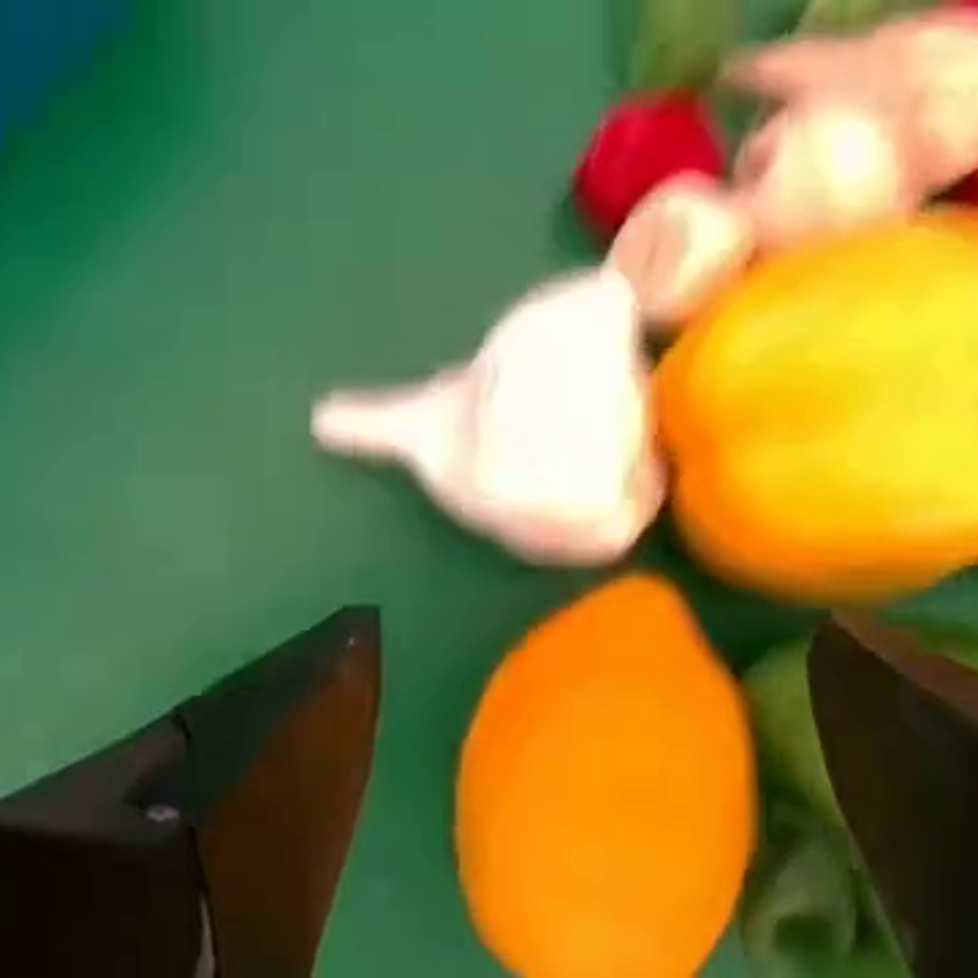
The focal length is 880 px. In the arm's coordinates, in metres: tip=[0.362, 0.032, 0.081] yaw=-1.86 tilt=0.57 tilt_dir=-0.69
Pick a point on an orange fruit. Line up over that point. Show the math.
Orange fruit: pixel (607, 775)
Going straight down, the gripper lands at: (437, 649)
Error right in the picture: about 0.018 m
Error up in the picture: about -0.021 m
Picture right, in the arm's axes = (cos(yaw), sin(yaw)) = (cos(-1.86), sin(-1.86)) = (-0.285, -0.958)
Picture up, in the arm's axes = (-sin(yaw), cos(yaw)) = (0.958, -0.285)
Move = error right * picture right + error up * picture up = 0.018 * (-0.285, -0.958) + (-0.021) * (0.958, -0.285) = (-0.025, -0.011) m
New position = tip + move = (0.362, 0.032) + (-0.025, -0.011) = (0.337, 0.021) m
Length of the move = sqrt((-0.025)^2 + (-0.011)^2) = 0.027 m
Lined up to begin with (within 0.02 m)? 0.027 >= 0.02, so no
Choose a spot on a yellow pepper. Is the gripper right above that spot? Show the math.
Yellow pepper: pixel (878, 395)
Going straight down, the gripper lands at: (437, 649)
Error right in the picture: about 0.066 m
Error up in the picture: about 0.044 m
Picture right, in the arm's axes = (cos(yaw), sin(yaw)) = (cos(-1.86), sin(-1.86)) = (-0.285, -0.958)
Picture up, in the arm's axes = (-sin(yaw), cos(yaw)) = (0.958, -0.285)
Move = error right * picture right + error up * picture up = 0.066 * (-0.285, -0.958) + 0.044 * (0.958, -0.285) = (0.023, -0.076) m
New position = tip + move = (0.362, 0.032) + (0.023, -0.076) = (0.385, -0.044) m
Length of the move = sqrt(0.023^2 + (-0.076)^2) = 0.079 m
Lined up (within 0.02 m)? 0.079 >= 0.02, so no
